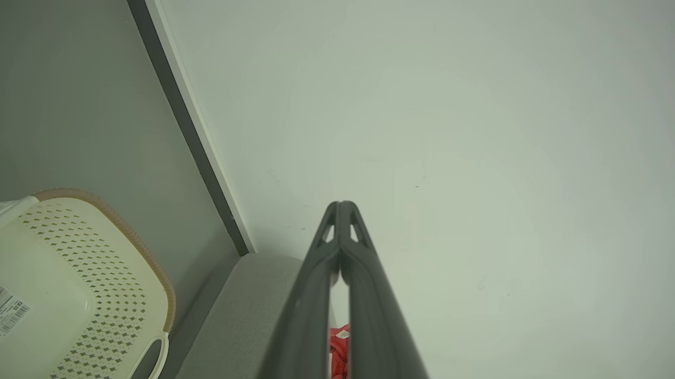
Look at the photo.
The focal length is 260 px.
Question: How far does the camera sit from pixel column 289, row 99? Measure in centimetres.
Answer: 40

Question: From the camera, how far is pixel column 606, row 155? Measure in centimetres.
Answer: 37

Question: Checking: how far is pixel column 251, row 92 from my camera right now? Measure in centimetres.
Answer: 41

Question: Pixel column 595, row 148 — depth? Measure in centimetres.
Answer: 36

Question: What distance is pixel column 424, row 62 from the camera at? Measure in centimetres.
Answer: 35

